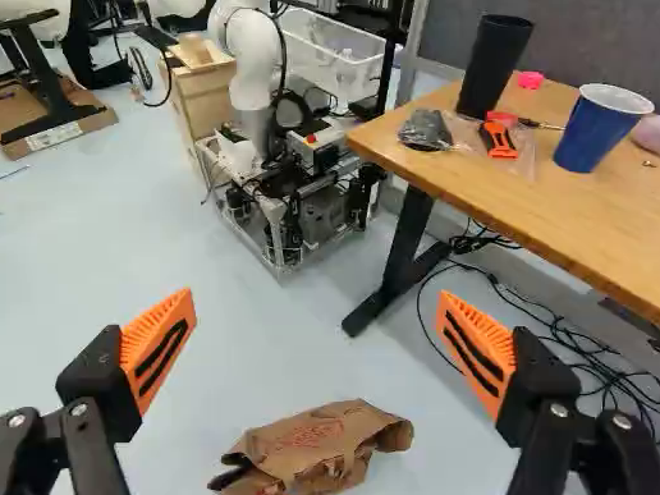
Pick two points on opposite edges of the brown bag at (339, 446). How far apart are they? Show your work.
Real span ≈ 37.4 cm
Opposite edges: (211, 488), (411, 424)
Span in the image = √((411 - 211)² + (488 - 424)²) = 210 px
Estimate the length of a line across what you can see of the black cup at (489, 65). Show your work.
Real span ≈ 7.2 cm
Opposite edges: (470, 59), (510, 72)
Span in the image = √((510 - 470)² + (72 - 59)²) = 42 px
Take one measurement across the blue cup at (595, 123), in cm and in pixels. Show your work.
Real span ≈ 8.3 cm
Opposite edges: (575, 103), (616, 144)
Span in the image = √((616 - 575)² + (144 - 103)²) = 58 px
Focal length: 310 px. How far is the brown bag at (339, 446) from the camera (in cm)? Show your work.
Depth = focal length × real span / span in the image = 310 × 37.4 / 210 = 55.2 cm
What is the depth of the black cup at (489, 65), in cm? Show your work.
Depth = focal length × real span / span in the image = 310 × 7.2 / 42 = 53.1 cm
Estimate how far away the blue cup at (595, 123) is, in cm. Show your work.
Depth = focal length × real span / span in the image = 310 × 8.3 / 58 = 44.4 cm
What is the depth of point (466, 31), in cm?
88.7
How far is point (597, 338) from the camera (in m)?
1.00
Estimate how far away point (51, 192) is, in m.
1.54
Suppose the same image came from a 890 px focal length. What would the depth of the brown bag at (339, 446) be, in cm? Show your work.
Depth = focal length × real span / span in the image = 890 × 37.4 / 210 = 158.5 cm
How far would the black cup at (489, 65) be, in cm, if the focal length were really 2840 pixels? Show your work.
Depth = focal length × real span / span in the image = 2840 × 7.2 / 42 = 486.9 cm
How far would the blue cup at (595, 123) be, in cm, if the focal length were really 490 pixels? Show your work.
Depth = focal length × real span / span in the image = 490 × 8.3 / 58 = 70.1 cm
